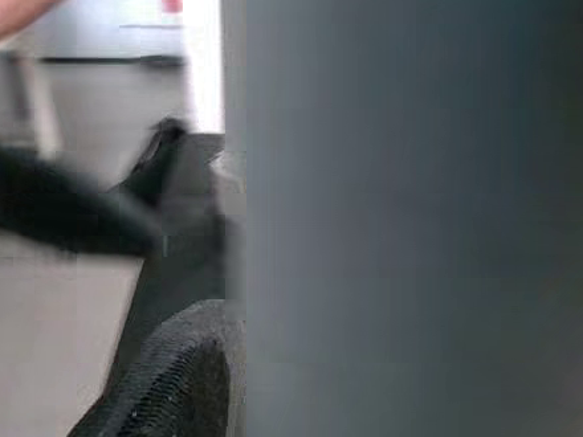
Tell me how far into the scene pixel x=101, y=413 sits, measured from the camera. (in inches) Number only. 2.7
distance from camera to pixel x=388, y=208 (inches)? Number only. 1.8
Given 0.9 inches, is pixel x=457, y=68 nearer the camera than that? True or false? False.
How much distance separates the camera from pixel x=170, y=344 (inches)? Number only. 3.0
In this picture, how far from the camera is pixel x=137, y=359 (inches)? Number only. 3.1
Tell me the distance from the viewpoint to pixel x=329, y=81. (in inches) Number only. 1.8
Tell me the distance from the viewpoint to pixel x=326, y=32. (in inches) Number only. 1.7
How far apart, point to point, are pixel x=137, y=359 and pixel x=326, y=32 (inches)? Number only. 2.2
